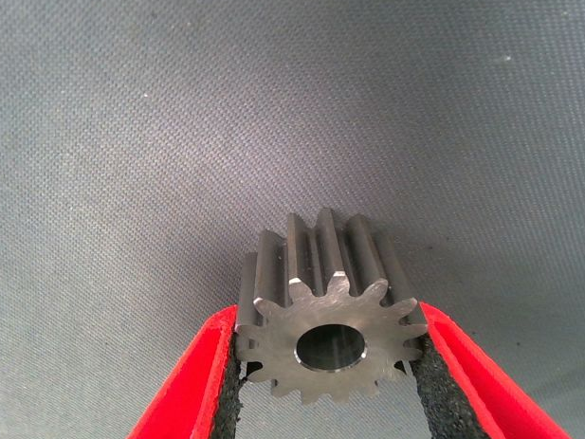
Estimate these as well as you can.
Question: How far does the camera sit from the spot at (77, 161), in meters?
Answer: roughly 0.082 m

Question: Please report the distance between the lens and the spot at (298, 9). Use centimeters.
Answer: roughly 6.9 cm

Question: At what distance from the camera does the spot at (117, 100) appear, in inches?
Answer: roughly 3.0 in

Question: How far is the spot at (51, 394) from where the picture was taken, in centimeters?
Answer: roughly 12.2 cm

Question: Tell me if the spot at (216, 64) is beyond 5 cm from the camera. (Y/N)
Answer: Y

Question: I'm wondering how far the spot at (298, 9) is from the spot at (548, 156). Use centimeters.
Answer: roughly 6.6 cm

